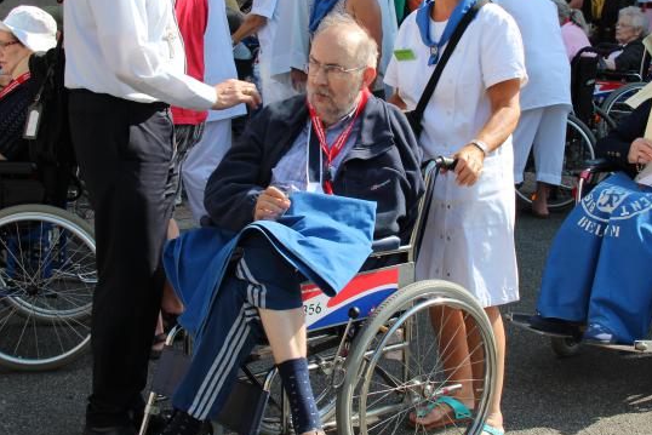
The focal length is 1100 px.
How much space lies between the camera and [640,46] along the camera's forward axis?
354 inches

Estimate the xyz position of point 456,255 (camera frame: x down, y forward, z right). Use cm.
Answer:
(13, 376, 45)

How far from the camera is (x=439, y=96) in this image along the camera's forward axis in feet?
12.5

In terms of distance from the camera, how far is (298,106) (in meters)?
3.50

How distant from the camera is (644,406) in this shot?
4.31 meters

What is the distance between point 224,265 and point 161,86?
1.93 feet

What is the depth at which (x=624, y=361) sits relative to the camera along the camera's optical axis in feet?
15.8

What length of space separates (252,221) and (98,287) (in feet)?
2.02

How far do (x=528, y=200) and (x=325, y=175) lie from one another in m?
4.19

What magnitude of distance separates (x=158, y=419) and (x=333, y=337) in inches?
24.8

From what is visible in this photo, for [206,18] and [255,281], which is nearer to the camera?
[255,281]

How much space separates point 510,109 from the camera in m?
3.70

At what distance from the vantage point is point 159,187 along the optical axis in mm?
3558

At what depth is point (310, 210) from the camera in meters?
3.28

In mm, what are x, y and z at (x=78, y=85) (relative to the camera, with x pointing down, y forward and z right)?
(-419, 3467, -785)

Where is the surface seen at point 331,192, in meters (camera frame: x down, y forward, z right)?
(-0.08, 3.46, 0.02)

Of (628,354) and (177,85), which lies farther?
(628,354)

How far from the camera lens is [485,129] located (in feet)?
11.9

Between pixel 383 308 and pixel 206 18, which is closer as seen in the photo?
pixel 383 308

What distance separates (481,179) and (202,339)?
1.13m

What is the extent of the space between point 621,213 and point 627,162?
0.46 metres
